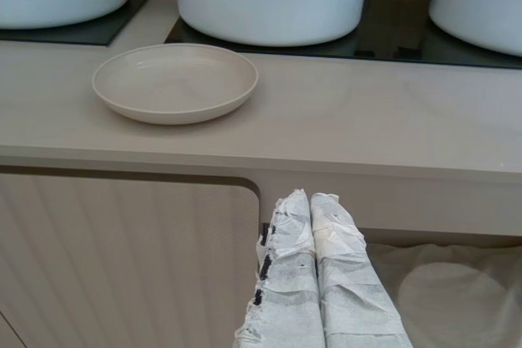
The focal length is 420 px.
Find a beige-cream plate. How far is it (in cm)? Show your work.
Position in the image: (175, 81)
Edge pixels: (91, 84), (257, 84)
Size in the image = 257 − 91 = 166 px
Actual size ≈ 19.4 cm
Distance from the camera = focal length × actual size ÷ size in the image = 420 × 19.4 ÷ 166 = 49.1 cm
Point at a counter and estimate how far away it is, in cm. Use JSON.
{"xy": [438, 126], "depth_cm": 49.3}
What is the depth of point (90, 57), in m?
0.58
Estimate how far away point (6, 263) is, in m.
0.55
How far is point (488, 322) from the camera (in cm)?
80.2
